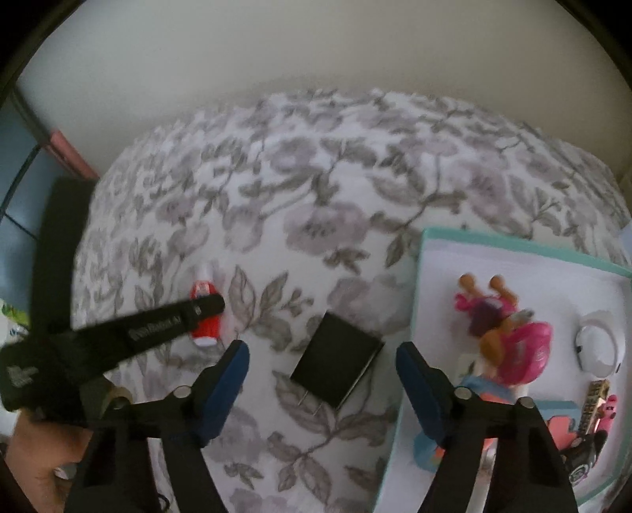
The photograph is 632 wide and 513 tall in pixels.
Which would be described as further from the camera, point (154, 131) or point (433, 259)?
point (154, 131)

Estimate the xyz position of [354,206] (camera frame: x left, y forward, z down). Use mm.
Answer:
(-31, 212, -65)

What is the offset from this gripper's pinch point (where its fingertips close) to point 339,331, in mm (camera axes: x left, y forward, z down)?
(-10, 17, -4)

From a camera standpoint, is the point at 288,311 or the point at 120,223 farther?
the point at 120,223

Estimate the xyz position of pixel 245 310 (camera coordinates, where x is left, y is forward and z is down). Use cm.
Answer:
(6.3, 19.7, 2.7)

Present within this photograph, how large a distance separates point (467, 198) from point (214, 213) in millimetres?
267

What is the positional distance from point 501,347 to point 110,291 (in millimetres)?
427

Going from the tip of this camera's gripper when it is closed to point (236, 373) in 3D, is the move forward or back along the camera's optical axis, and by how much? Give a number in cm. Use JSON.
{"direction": "back", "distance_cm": 3.4}

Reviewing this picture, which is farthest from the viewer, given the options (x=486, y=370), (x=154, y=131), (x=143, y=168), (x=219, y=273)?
(x=154, y=131)

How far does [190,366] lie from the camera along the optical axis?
18.7 centimetres

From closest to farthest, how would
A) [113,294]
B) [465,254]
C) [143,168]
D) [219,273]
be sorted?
[465,254]
[219,273]
[113,294]
[143,168]

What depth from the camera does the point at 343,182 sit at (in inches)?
8.82

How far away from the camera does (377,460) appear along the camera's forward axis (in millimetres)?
131

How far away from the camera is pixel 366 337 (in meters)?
0.141

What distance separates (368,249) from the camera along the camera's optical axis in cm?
19.4

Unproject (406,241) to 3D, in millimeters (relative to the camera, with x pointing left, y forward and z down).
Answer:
(-71, 189, -30)

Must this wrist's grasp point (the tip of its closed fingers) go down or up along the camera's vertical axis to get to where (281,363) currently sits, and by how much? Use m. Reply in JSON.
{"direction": "down", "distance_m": 0.027}

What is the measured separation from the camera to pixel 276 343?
0.592ft

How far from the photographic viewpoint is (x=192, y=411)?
0.067 metres

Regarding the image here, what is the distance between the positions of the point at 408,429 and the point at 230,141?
0.412 meters

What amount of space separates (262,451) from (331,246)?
0.581 ft

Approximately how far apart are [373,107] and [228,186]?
226 millimetres

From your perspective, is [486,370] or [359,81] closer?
[486,370]

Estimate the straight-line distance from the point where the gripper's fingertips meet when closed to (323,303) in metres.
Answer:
0.059

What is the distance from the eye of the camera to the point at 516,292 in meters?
0.147

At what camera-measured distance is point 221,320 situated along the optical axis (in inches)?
7.79

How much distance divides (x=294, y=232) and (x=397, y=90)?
1.002ft
